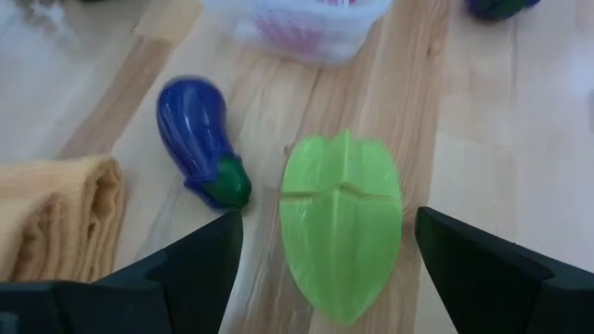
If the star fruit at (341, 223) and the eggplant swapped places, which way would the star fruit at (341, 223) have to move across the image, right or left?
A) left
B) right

A)

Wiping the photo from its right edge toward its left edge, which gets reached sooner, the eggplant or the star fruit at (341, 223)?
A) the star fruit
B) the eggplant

A)

